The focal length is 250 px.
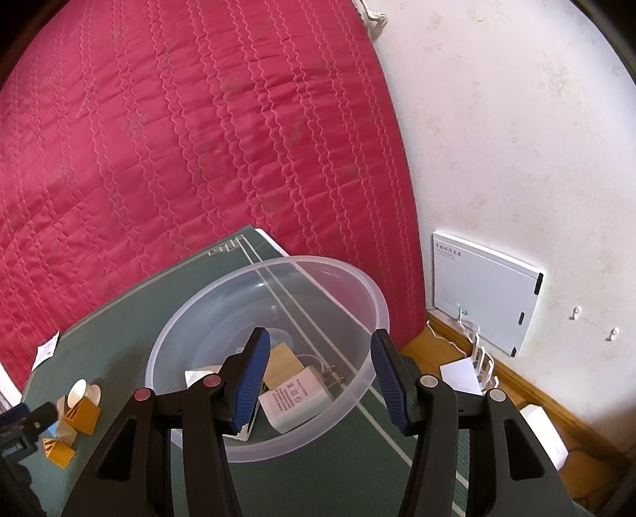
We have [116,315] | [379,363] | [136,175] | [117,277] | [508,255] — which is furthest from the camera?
[508,255]

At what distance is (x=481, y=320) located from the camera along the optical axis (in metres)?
0.674

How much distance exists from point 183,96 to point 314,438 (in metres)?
0.615

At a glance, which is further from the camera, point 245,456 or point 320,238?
point 320,238

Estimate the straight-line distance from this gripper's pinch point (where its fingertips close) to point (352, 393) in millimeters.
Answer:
39

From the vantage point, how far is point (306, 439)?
0.353 ft

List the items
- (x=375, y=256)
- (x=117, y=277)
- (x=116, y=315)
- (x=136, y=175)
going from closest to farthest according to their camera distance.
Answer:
(x=116, y=315)
(x=136, y=175)
(x=117, y=277)
(x=375, y=256)

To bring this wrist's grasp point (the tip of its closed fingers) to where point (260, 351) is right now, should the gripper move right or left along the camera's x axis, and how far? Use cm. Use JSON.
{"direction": "left", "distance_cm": 2.7}

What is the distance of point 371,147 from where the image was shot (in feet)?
2.003

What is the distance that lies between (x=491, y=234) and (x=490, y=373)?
18.30 inches

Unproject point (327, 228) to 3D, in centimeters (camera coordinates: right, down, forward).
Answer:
(2.2, -10.4, 62.8)

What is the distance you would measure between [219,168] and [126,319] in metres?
0.368

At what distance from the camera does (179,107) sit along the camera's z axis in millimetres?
385

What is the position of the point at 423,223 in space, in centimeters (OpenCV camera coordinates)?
(35.6, -15.6, 77.6)

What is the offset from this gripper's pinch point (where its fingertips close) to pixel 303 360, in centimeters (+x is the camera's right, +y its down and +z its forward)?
(-1.4, 4.0, 6.6)

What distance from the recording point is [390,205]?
0.697m

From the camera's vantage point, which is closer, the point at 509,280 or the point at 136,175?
the point at 136,175

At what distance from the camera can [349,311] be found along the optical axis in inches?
9.18

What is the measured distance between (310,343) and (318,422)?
0.325ft

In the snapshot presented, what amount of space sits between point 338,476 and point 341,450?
0.063 ft

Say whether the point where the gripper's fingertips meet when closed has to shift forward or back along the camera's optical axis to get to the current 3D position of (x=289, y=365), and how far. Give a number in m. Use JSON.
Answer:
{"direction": "forward", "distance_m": 0.035}

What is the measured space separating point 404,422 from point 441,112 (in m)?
0.707

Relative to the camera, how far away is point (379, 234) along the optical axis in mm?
711

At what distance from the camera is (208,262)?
0.442 metres

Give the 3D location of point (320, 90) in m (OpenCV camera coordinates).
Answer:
(0.003, -0.445, 0.497)

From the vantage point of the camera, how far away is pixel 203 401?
6.3cm

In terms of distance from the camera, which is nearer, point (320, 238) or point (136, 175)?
point (136, 175)
